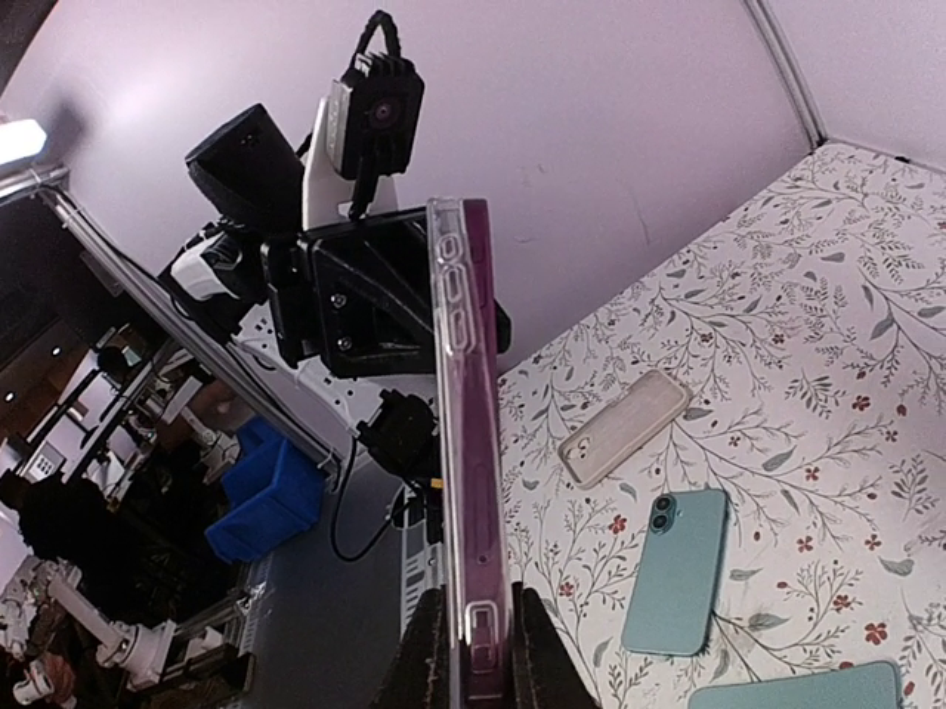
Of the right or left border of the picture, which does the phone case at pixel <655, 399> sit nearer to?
right
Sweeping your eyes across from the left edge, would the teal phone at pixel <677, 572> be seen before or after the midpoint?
after
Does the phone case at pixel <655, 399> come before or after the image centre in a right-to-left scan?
before
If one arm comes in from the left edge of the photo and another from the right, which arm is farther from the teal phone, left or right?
left
